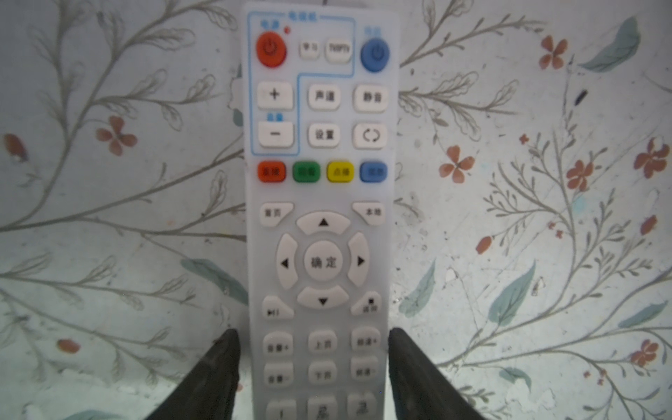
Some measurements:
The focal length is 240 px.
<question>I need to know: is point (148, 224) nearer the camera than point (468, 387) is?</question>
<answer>yes</answer>
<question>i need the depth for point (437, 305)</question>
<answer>105 millimetres</answer>
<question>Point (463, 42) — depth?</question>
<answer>89 millimetres</answer>
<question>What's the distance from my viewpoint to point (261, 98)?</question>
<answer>71 millimetres</answer>
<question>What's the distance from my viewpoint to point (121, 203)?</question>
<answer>86 millimetres</answer>
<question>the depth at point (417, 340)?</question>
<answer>107 millimetres</answer>
